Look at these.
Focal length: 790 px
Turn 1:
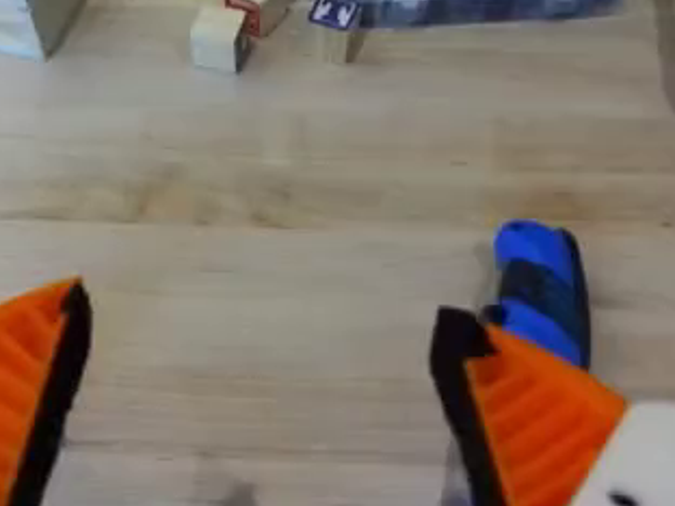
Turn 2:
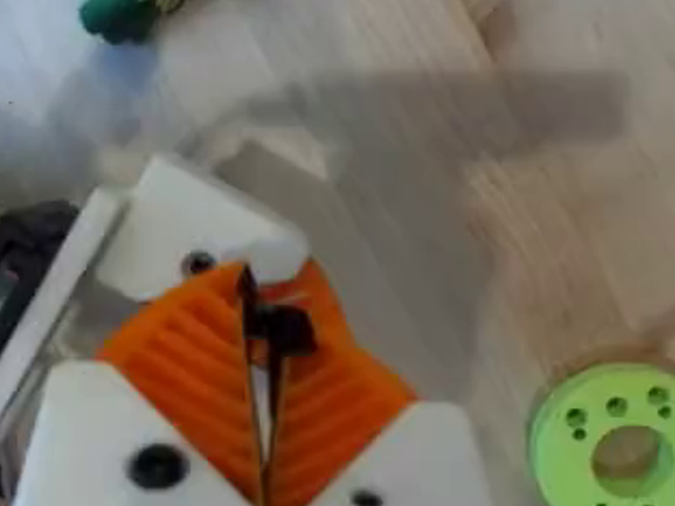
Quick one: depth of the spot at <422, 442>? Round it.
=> 6in
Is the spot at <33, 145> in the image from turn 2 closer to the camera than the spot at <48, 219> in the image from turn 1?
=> Yes
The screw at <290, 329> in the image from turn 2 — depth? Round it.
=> 7in
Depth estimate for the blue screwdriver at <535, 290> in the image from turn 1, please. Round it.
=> 16in
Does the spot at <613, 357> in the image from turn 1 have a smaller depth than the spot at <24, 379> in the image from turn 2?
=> No
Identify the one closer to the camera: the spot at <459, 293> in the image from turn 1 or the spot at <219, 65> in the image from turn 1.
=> The spot at <459, 293> in the image from turn 1
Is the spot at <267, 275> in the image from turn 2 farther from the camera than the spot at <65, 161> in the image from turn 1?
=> No
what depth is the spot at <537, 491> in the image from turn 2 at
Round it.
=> 16in
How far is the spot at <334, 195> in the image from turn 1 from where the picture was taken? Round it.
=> 19in
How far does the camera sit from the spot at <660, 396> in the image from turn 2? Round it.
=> 16in
